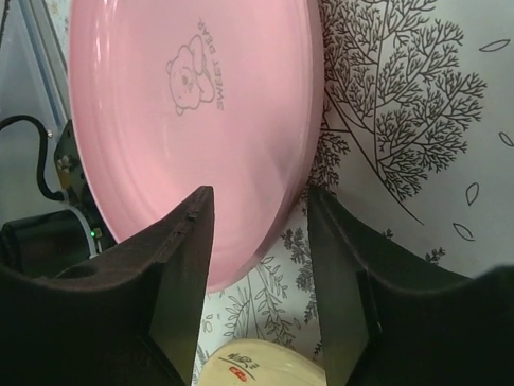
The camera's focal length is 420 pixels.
I'm aiming for the plate at x=196, y=36: left or right from here? Left, that's it.
How far ahead of the fingertips, in the direction they point, is the plate at x=196, y=36? Something like 86 mm.
